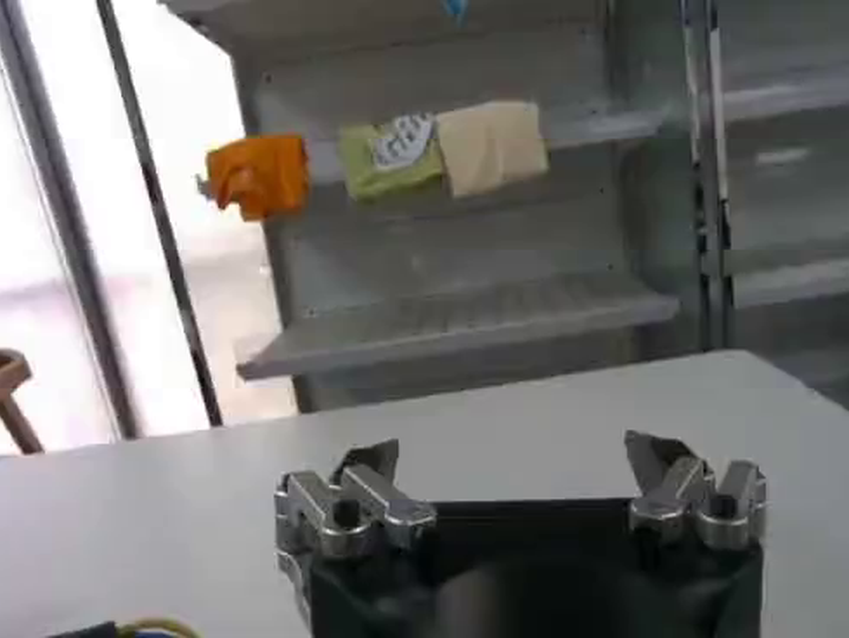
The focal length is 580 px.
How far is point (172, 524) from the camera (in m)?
0.436
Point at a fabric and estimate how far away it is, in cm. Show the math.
Location: (489, 134)
Edges: (444, 157), (540, 135)
Size in the image = √((540 - 444)² + (157 - 135)²) = 98 px
Physical size ≈ 18.6 cm
Depth = focal length × physical size / size in the image = 580 × 18.6 / 98 = 110.1 cm
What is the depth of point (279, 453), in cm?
54.2
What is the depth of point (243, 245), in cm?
168.3
